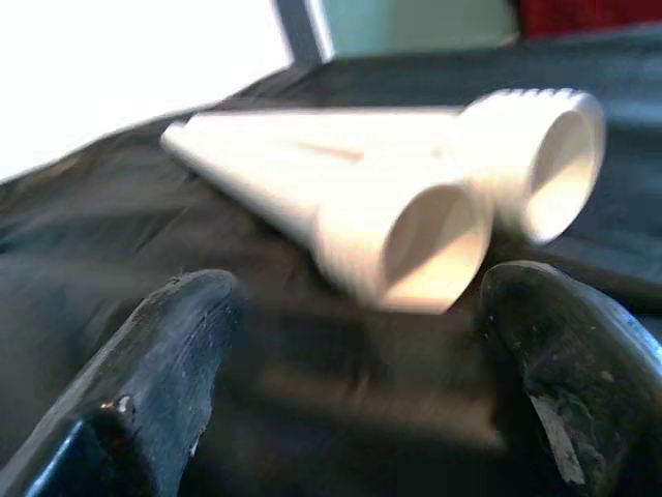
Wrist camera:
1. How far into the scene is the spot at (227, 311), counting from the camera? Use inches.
3.5
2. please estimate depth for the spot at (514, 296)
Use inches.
3.4
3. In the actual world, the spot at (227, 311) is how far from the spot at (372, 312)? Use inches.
1.8
